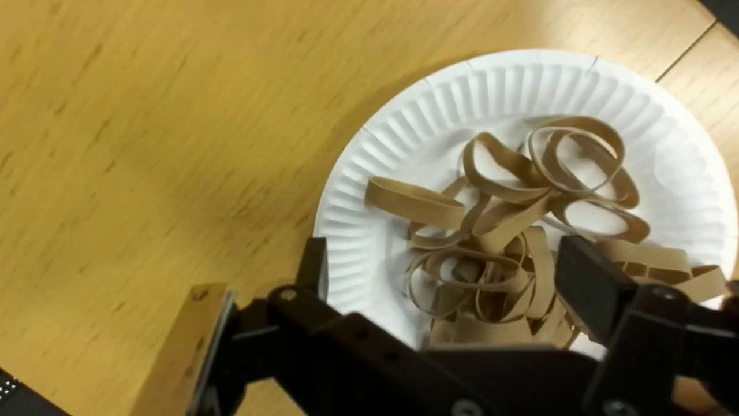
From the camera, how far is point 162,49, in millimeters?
238
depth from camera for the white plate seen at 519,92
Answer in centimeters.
21.9
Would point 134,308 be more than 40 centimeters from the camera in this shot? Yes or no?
No
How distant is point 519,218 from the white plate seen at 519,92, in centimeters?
6.8
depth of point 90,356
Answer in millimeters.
301
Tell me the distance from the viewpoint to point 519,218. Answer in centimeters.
23.6
